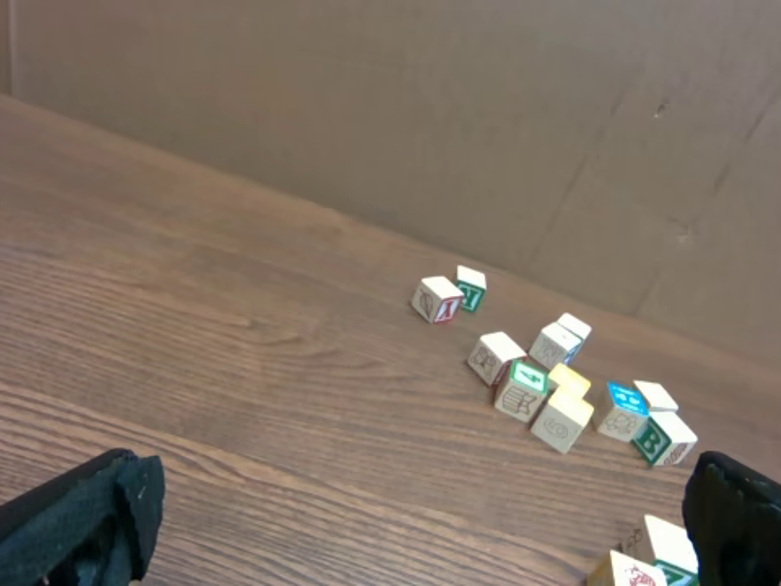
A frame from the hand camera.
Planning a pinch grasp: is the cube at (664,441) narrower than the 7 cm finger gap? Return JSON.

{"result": true}

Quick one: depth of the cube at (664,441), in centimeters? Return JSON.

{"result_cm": 40.2}

